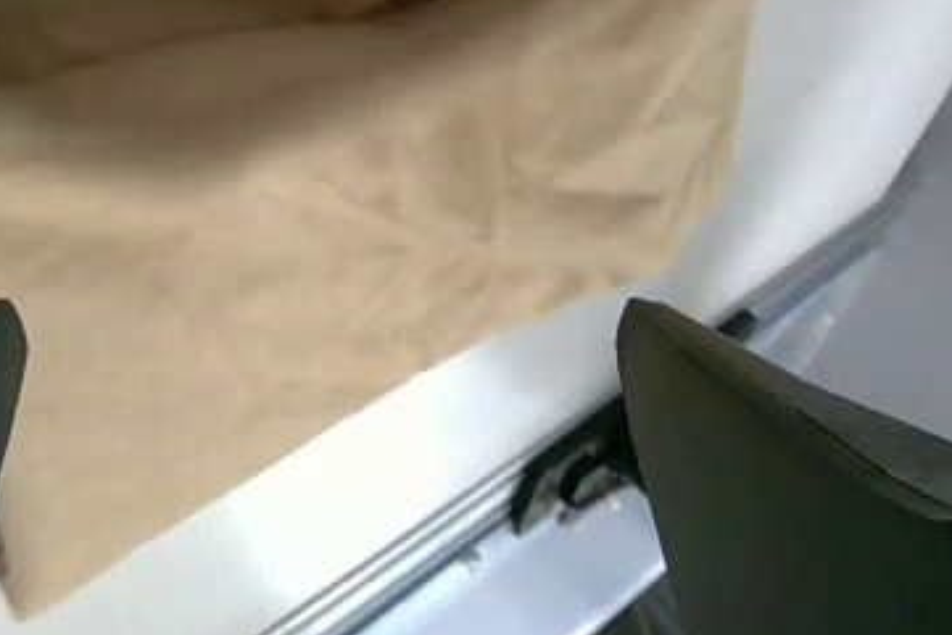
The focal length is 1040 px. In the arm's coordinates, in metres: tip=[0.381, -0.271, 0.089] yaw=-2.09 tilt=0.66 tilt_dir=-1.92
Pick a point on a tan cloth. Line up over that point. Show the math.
Tan cloth: at (312, 56)
Going straight down, the gripper lands at: (150, 148)
Error right in the image: about 0.035 m
Error up in the image: about 0.003 m
Image right, in the arm's axes = (cos(yaw), sin(yaw)) = (cos(-2.09), sin(-2.09)) = (-0.496, -0.868)
Image up, in the arm's axes = (-sin(yaw), cos(yaw)) = (0.868, -0.496)
Move = error right * image right + error up * image up = 0.035 * (-0.496, -0.868) + 0.003 * (0.868, -0.496) = (-0.015, -0.032) m
Target = tip + move = (0.381, -0.271) + (-0.015, -0.032) = (0.366, -0.303) m
Distance to move = sqrt((-0.015)^2 + (-0.032)^2) = 0.035 m
Lined up already (within 0.02 m)? 0.035 >= 0.02, so no
